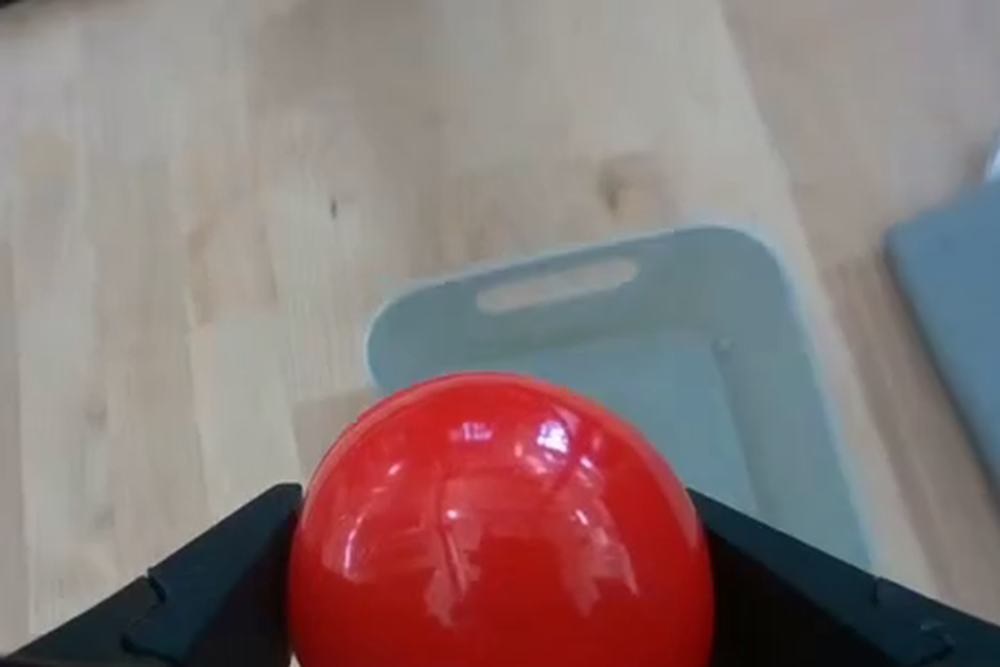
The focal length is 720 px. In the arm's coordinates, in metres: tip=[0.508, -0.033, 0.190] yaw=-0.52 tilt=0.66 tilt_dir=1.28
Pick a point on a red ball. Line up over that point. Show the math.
Red ball: pixel (492, 577)
Spot straight below the gripper: (499, 527)
Error right in the image ~ 0.002 m
Error up in the image ~ -0.009 m
Image right, in the arm's axes = (cos(yaw), sin(yaw)) = (cos(-0.52), sin(-0.52)) = (0.868, -0.497)
Image up, in the arm's axes = (-sin(yaw), cos(yaw)) = (0.497, 0.868)
Move = error right * image right + error up * image up = 0.002 * (0.868, -0.497) + (-0.009) * (0.497, 0.868) = (-0.003, -0.009) m
Target = tip + move = (0.508, -0.033) + (-0.003, -0.009) = (0.505, -0.042) m
Length of the move = sqrt((-0.003)**2 + (-0.009)**2) = 0.009 m
Lined up before the move (within 0.02 m)? 0.009 < 0.02, so yes
